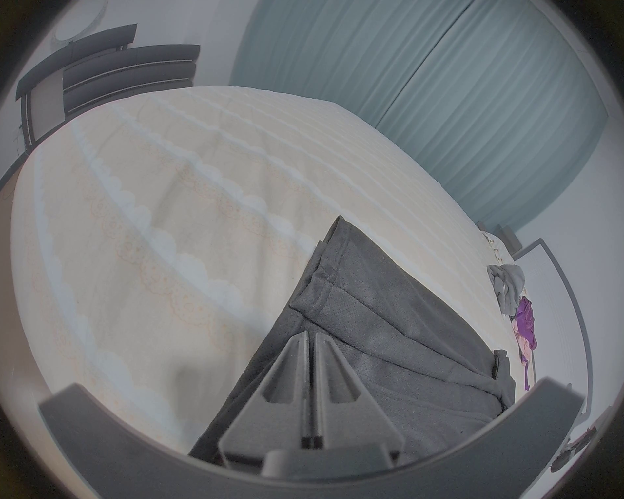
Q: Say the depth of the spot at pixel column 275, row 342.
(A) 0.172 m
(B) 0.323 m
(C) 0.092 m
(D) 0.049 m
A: C
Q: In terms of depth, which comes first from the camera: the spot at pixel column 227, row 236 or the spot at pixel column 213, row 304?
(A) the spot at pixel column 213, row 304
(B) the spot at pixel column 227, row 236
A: A
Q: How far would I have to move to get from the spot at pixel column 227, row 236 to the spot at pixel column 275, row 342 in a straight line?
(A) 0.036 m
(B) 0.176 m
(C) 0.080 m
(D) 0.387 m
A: C
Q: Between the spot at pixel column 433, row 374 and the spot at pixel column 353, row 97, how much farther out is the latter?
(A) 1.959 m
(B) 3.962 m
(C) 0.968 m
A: C
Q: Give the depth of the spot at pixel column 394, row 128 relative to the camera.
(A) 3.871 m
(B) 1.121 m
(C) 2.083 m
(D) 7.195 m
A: B
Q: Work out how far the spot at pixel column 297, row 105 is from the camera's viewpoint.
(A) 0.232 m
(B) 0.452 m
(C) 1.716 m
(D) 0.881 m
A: B
